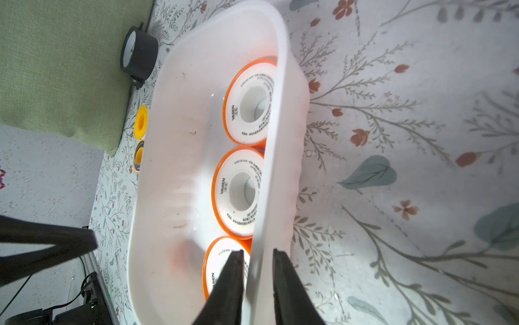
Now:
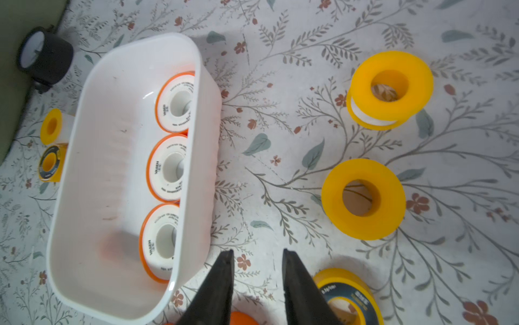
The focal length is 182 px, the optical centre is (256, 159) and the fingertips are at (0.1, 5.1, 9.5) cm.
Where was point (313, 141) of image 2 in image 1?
[513, 188]
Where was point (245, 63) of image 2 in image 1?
[353, 33]
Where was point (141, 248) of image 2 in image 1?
[204, 279]
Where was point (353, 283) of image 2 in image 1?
out of view
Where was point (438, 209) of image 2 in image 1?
out of view
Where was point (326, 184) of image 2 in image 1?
out of view
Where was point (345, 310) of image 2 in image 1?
out of view
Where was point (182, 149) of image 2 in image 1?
[252, 169]
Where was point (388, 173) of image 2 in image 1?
out of view
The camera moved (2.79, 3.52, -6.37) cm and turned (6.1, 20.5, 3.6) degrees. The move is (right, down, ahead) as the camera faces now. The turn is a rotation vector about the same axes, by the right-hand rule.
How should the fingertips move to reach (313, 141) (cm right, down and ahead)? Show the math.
Same point in image 1: (513, 188)
Lens distortion: small
Without the rotation = (513, 188) rotated by (-6.1, -20.5, -3.6) degrees = (383, 186)
Parallax in x = 383 - 313 = 70 px
Pixels from centre = 383 - 256 = 127 px
Depth = (focal length * move right - pixels from centre * move ahead) / parallax = (182 * 2.79 - 127 * (-6.37)) / 70 = (507.78 - (-808.99)) / 70 = 1316.77 / 70 = 18.8 cm
Right of the camera: about 5.9 cm
Down from the camera: about -1.7 cm
Offset = (right, down, depth) - fingertips = (5.9, -1.7, 18.8) - (0.1, 5.1, 9.5) = (5.8, -6.8, 9.3) cm
Between the fingers? no
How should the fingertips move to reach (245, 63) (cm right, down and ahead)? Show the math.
Same point in image 1: (353, 33)
Lens distortion: small
Without the rotation = (353, 33) rotated by (-6.1, -20.5, -3.6) degrees = (271, 68)
Parallax in x = 271 - 245 = 26 px
Pixels from centre = 271 - 256 = 15 px
Depth = (focal length * move right - pixels from centre * move ahead) / parallax = (182 * 2.79 - 15 * (-6.37)) / 26 = (507.78 - (-95.55)) / 26 = 603.33 / 26 = 23.2 cm
Right of the camera: about -1.4 cm
Down from the camera: about -11.4 cm
Offset = (right, down, depth) - fingertips = (-1.4, -11.4, 23.2) - (0.1, 5.1, 9.5) = (-1.5, -16.5, 13.7) cm
Between the fingers? no
